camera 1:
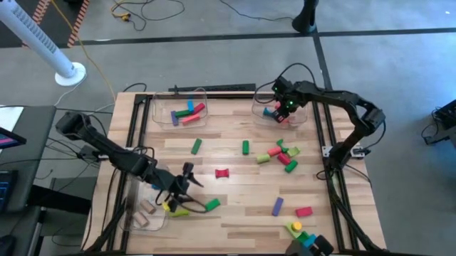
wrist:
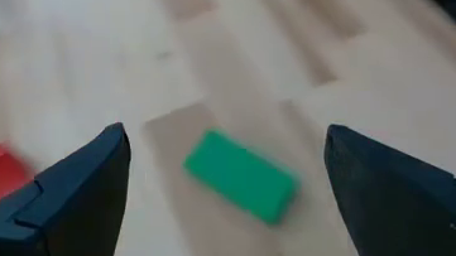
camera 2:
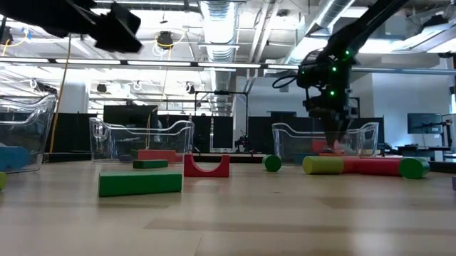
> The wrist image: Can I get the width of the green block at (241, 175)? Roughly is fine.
about 30 millimeters
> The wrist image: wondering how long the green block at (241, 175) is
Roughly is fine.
about 63 millimeters
